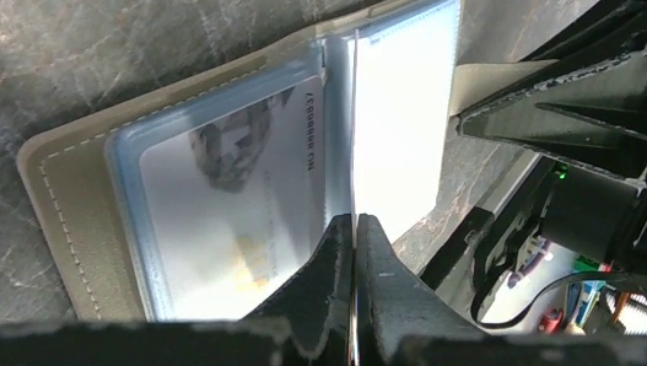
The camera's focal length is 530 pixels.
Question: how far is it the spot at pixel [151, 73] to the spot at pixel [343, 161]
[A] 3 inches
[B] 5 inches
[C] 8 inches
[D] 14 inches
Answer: A

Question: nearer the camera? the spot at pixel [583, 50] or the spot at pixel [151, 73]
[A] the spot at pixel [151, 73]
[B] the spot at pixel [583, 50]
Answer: A

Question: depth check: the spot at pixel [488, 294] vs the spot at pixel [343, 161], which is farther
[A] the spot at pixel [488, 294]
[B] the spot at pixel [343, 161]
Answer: A

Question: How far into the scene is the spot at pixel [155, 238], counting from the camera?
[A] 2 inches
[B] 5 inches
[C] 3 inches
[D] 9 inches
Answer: B

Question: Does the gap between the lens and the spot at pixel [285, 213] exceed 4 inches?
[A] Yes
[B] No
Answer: A

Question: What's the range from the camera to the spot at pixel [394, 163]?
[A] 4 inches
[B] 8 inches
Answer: B

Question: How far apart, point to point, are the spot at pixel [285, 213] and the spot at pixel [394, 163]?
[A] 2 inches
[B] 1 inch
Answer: A

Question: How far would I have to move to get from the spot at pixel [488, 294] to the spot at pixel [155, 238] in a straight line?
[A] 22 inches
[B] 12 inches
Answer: B

